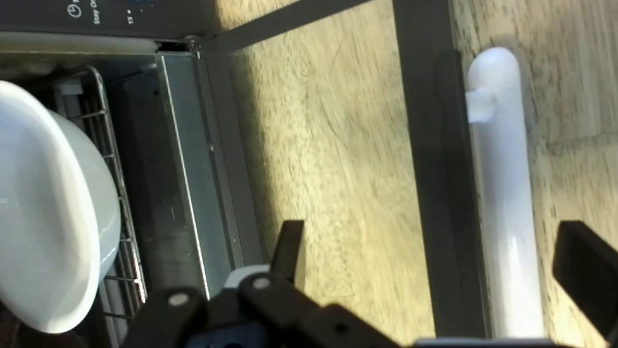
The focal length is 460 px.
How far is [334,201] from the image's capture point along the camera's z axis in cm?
28.8

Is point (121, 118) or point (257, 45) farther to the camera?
point (121, 118)

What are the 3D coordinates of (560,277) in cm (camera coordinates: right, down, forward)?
(8.4, 3.4, 14.9)

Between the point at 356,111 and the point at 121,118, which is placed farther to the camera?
the point at 121,118

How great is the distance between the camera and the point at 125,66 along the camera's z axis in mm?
303

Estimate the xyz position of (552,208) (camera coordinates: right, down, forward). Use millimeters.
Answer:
(116, 16, 213)

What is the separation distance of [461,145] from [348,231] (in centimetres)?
12.5

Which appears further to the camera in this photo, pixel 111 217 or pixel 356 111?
pixel 356 111

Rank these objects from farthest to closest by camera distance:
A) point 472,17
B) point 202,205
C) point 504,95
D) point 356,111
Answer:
point 202,205, point 356,111, point 472,17, point 504,95

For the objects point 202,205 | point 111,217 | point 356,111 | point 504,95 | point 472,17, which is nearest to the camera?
point 504,95

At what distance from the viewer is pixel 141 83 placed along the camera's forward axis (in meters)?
0.34

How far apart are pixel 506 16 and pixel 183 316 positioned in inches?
7.53

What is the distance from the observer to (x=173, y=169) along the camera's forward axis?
0.33 meters

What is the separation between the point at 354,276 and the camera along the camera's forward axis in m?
0.29

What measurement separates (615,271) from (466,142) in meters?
0.07

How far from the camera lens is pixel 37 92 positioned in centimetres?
31.3

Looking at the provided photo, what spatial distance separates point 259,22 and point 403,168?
0.11 metres

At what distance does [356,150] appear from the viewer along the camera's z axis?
0.893 ft

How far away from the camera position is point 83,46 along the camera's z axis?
252mm

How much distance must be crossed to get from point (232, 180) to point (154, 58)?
8.7 cm

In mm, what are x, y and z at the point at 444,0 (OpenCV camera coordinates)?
(50, -64, 170)

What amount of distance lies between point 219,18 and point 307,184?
5.01 inches

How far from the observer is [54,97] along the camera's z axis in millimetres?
313
